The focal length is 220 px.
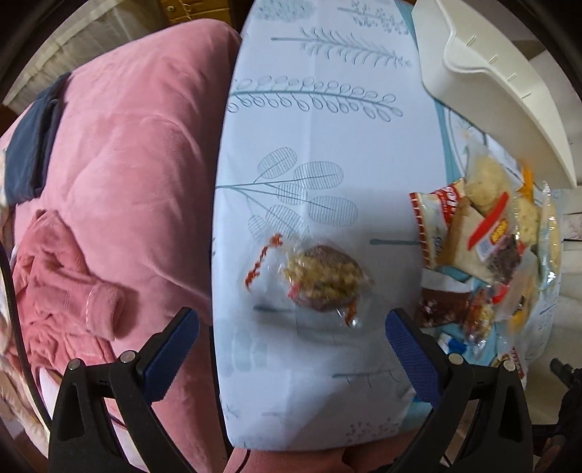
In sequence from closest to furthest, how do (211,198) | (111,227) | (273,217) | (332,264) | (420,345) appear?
(420,345) → (332,264) → (273,217) → (111,227) → (211,198)

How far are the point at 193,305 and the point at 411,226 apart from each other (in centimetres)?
36.2

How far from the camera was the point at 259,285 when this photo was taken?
0.17 metres

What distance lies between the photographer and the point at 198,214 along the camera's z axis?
1.186ft

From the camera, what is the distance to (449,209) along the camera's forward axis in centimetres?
15.6

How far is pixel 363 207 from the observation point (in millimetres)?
168

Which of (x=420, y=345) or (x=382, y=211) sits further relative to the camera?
(x=382, y=211)

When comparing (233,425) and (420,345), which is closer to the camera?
(420,345)

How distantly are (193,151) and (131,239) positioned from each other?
17.9 centimetres

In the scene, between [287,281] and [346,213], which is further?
[346,213]

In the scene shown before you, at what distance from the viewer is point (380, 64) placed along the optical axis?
164mm

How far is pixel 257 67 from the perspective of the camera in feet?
0.52

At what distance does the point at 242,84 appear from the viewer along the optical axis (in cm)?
16.0

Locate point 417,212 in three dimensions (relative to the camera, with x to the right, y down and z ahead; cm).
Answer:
(10.8, -2.9, 16.6)

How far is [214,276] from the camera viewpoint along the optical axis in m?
0.17

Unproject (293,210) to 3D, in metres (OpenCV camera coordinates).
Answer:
(0.003, -0.027, 0.166)

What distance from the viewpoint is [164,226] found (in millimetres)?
309

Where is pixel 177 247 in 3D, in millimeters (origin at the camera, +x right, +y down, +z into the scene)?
(-180, 1, 329)

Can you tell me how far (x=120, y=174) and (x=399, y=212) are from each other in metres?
0.40

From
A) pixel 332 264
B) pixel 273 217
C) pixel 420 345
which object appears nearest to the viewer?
pixel 420 345

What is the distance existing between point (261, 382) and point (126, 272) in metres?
0.27

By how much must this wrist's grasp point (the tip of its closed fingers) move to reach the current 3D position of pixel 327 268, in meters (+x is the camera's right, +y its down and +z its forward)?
(0.024, -0.021, 0.010)

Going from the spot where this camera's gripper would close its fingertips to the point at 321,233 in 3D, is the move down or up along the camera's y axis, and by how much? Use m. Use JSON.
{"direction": "up", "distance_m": 0.045}

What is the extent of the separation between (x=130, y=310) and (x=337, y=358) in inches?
12.57

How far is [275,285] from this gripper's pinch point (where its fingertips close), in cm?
3.9

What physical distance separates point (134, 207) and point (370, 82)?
36.0 centimetres

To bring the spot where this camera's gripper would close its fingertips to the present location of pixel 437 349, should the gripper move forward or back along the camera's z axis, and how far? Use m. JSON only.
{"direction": "back", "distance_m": 0.062}
